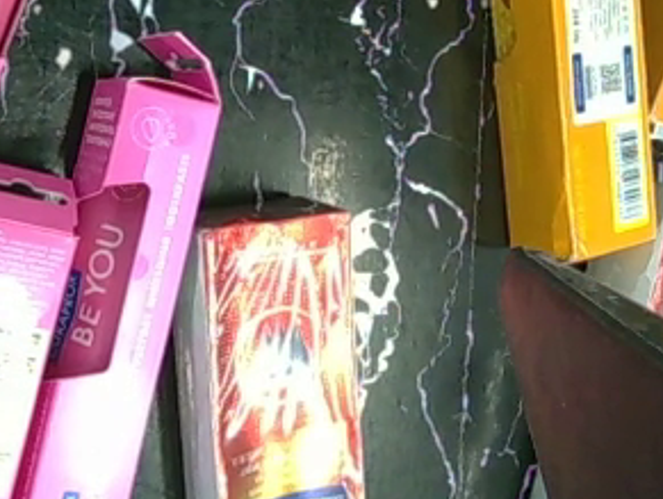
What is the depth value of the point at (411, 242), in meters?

0.38 m.

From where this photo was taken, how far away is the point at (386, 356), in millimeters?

380 mm.

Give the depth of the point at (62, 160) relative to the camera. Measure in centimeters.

30 cm.

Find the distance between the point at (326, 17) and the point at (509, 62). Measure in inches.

3 in.

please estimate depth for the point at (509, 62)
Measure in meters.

0.37 m.

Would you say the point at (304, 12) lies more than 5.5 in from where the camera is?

Yep.

